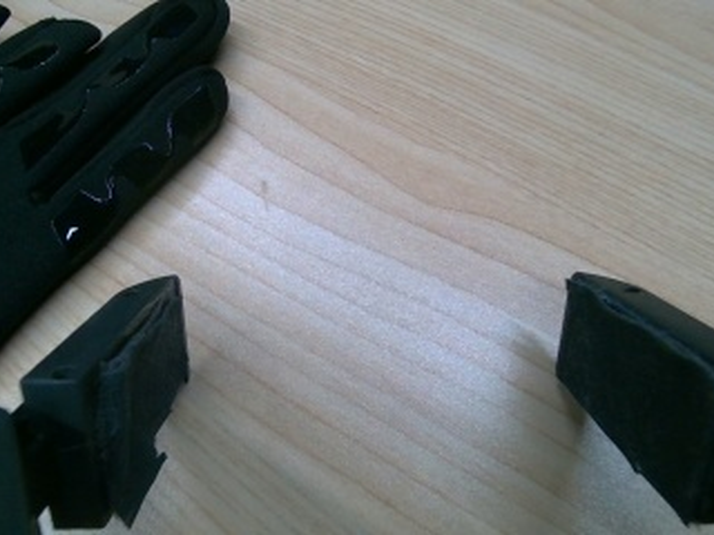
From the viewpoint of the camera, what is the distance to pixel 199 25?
5.42 inches

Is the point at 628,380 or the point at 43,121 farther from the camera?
the point at 43,121

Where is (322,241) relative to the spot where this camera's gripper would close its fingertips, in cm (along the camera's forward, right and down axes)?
(0.5, -1.1, -1.5)

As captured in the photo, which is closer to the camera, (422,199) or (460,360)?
(460,360)

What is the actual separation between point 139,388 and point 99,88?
93 mm

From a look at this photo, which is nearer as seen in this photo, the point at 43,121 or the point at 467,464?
the point at 467,464

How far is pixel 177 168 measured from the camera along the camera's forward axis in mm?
125

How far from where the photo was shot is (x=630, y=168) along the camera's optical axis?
0.442 ft

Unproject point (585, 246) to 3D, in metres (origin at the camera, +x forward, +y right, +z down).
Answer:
(0.122, 0.056, -0.005)

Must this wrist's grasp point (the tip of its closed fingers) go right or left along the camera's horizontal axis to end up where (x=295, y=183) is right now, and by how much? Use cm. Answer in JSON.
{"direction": "left", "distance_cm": 1.8}

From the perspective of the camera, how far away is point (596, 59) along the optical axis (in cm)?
15.7

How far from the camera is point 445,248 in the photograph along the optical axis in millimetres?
119

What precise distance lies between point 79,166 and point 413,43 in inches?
4.20

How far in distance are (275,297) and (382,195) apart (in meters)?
0.039

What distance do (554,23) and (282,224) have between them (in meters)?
0.119

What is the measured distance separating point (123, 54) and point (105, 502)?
118mm

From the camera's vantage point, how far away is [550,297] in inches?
4.49

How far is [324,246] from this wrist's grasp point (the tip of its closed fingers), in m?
0.018

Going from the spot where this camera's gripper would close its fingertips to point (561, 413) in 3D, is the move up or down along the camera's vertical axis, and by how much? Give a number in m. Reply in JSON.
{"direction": "down", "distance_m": 0.021}

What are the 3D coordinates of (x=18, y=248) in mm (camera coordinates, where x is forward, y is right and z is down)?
(104, -76, -4)

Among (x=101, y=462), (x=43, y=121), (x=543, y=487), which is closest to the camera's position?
(x=101, y=462)

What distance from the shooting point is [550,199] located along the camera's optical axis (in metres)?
0.128

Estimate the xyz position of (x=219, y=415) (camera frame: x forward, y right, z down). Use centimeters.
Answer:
(9.7, -2.8, 3.0)

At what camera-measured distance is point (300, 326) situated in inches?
4.21

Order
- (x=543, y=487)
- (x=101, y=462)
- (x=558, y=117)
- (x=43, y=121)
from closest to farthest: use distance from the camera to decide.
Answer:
1. (x=101, y=462)
2. (x=543, y=487)
3. (x=43, y=121)
4. (x=558, y=117)

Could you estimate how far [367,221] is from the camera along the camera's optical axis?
0.121 meters

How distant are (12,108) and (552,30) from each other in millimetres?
163
